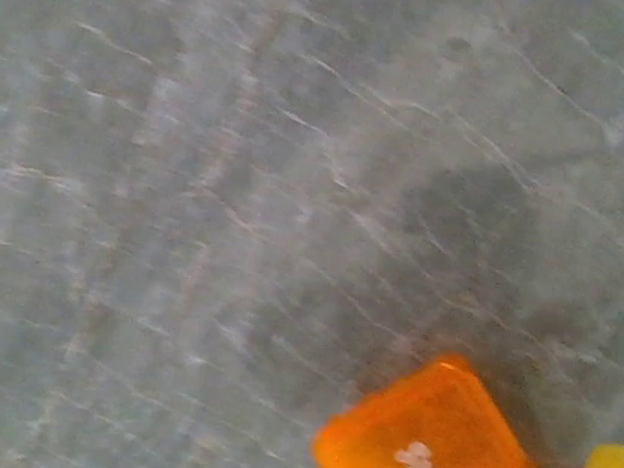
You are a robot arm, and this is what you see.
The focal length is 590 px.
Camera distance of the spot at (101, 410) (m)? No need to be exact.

The depth is 0.17 m.

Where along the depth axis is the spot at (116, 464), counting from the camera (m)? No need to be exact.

Somewhere near 0.17 m.

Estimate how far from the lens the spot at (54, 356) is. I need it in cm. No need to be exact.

The depth is 17 cm.

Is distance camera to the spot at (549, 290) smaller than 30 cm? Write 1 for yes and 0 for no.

1

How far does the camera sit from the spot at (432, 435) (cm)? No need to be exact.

I'd estimate 12 cm.

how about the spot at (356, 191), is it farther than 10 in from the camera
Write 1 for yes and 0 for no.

0

